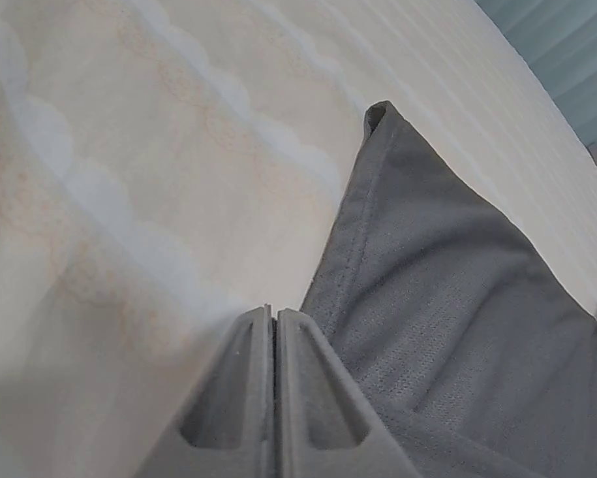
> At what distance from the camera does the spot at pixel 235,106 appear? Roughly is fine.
It's 6 in away.
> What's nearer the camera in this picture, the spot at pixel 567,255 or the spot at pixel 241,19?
I'd say the spot at pixel 241,19.
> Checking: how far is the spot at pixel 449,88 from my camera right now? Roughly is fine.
Estimated at 13 in.
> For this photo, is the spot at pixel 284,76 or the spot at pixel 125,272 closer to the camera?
The spot at pixel 125,272 is closer to the camera.
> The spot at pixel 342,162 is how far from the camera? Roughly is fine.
Roughly 7 in from the viewpoint.
